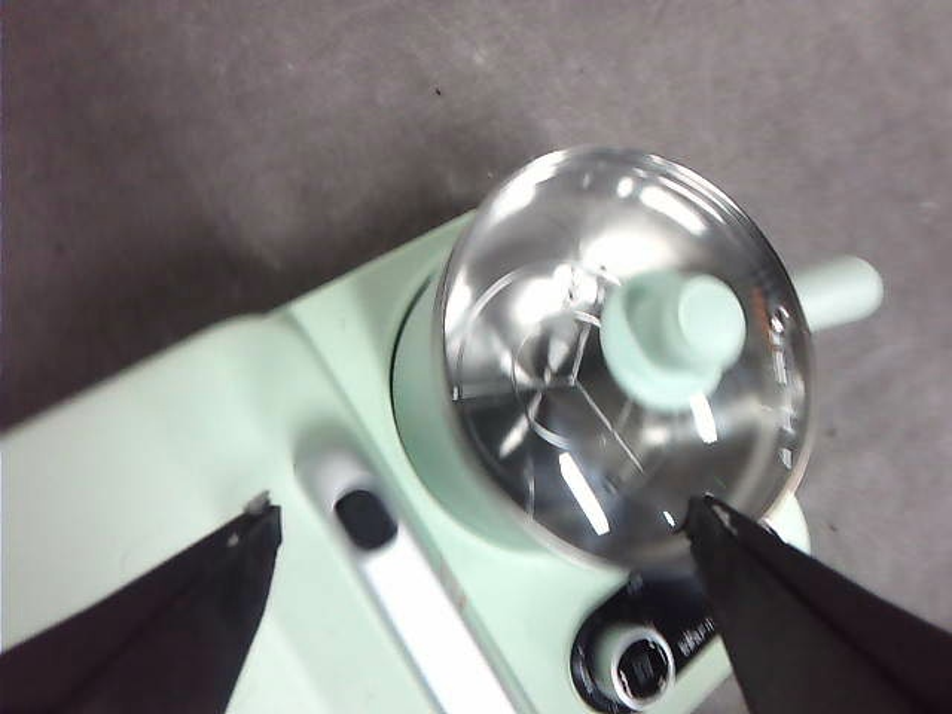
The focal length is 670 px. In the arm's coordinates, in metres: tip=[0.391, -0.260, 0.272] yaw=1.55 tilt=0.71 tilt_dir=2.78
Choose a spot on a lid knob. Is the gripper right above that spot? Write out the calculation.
Lid knob: pixel (673, 326)
Spot straight below the gripper: (397, 543)
Error right in the picture ≈ 0.077 m
Error up in the picture ≈ 0.065 m
Picture right, in the arm's axes = (cos(yaw), sin(yaw)) = (cos(1.55), sin(1.55)) = (0.021, 1.000)
Picture up, in the arm's axes = (-sin(yaw), cos(yaw)) = (-1.000, 0.021)
Move = error right × picture right + error up × picture up = 0.077 × (0.021, 1.000) + 0.065 × (-1.000, 0.021) = (-0.063, 0.078) m
Target = tip + move = (0.391, -0.260) + (-0.063, 0.078) = (0.328, -0.182) m
Length of the move = √((-0.063)² + 0.078²) = 0.100 m
Lined up (within 0.02 m)? 0.100 ≥ 0.02, so no
